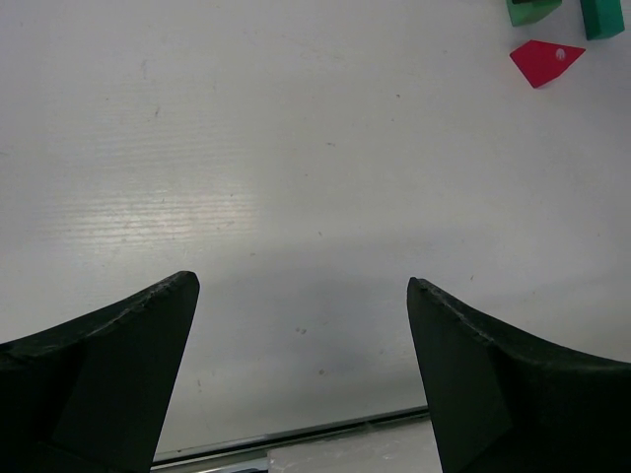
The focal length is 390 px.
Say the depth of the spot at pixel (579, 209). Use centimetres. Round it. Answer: 38
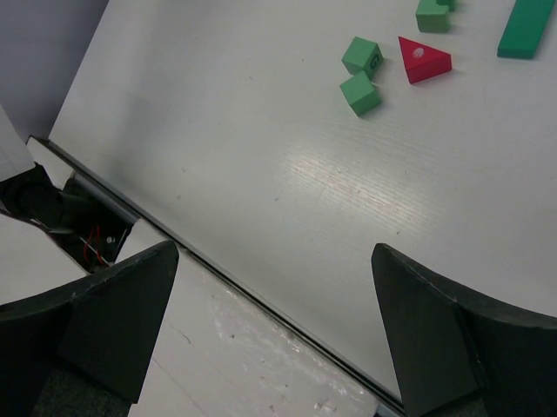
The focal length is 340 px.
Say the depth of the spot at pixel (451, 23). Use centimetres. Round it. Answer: 35
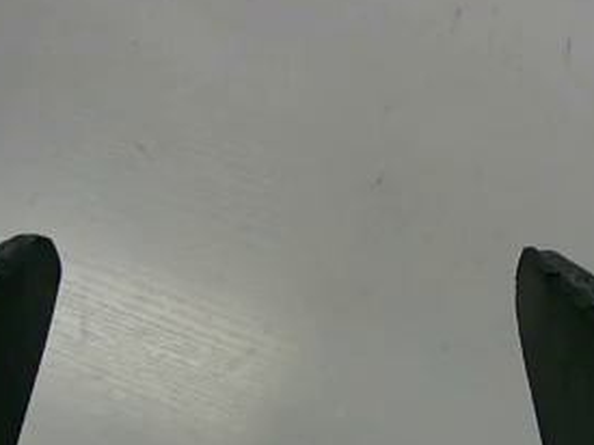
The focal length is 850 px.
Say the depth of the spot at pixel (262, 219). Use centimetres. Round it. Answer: 41
